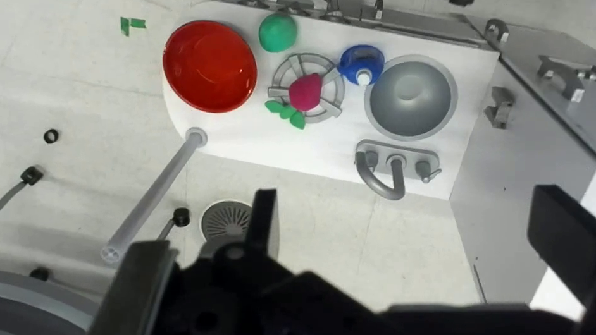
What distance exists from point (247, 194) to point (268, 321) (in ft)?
4.791

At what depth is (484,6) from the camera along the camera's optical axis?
1167mm

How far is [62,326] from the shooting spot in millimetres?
1191

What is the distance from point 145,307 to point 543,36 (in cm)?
112.3

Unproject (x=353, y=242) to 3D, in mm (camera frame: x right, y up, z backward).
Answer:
(188, -252, -1560)

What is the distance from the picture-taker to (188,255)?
5.676 feet

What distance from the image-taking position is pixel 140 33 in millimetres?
1339

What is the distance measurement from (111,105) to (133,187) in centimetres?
28.9

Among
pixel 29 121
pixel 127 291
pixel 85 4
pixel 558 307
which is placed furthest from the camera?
pixel 29 121

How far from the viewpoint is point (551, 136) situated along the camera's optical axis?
53.4 centimetres

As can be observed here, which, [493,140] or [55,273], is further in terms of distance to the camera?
[55,273]

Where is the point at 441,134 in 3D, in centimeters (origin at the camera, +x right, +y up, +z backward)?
(26.0, 5.9, -82.7)

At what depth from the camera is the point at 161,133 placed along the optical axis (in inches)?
58.34

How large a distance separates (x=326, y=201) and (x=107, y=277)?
3.001 feet

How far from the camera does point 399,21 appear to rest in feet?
2.813

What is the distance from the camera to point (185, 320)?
112 mm

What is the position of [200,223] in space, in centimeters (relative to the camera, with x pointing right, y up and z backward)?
(-33.5, -19.4, -164.1)

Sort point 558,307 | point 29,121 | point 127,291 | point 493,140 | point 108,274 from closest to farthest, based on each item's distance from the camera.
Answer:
point 127,291 → point 558,307 → point 493,140 → point 29,121 → point 108,274

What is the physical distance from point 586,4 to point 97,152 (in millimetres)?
1487

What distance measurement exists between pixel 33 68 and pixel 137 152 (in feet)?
1.257

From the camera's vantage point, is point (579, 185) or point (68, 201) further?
point (68, 201)

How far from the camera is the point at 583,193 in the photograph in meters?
0.449

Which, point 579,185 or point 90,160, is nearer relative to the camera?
point 579,185
